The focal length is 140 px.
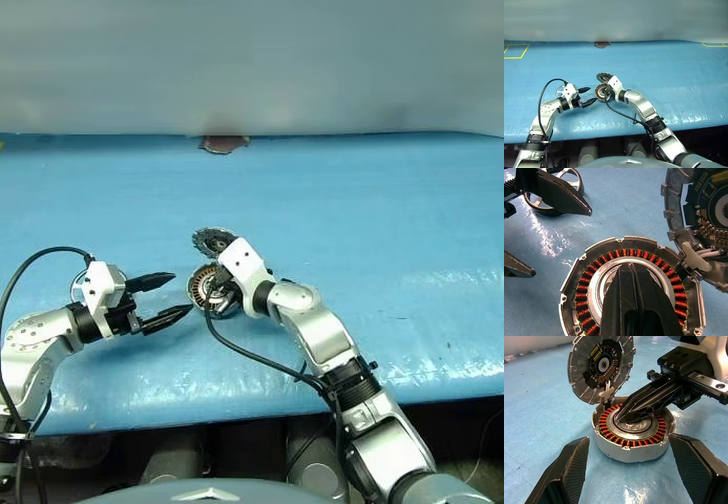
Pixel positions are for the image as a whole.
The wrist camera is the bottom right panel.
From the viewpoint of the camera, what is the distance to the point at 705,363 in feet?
0.421

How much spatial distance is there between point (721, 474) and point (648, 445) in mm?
68

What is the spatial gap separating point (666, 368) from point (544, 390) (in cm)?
20.4

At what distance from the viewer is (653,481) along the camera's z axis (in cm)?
13.4

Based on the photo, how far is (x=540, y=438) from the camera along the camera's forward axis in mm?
165

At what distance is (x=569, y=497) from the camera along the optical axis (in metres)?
0.067

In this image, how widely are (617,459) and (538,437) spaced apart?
101 millimetres

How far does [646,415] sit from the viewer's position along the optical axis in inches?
5.96

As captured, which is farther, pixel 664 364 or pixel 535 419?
pixel 535 419

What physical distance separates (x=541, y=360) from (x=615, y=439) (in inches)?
13.82

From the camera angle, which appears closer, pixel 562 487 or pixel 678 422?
pixel 562 487

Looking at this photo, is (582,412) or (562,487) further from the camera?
(582,412)

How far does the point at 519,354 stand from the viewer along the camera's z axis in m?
0.407

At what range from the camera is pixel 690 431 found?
18.3 centimetres

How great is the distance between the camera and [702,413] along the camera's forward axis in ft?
0.697

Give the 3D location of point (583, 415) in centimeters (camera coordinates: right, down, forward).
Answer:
(-4.7, -0.9, 20.0)

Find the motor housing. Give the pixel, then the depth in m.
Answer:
(632, 435), 0.140 m

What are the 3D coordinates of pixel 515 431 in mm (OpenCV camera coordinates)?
(-126, 14, 171)
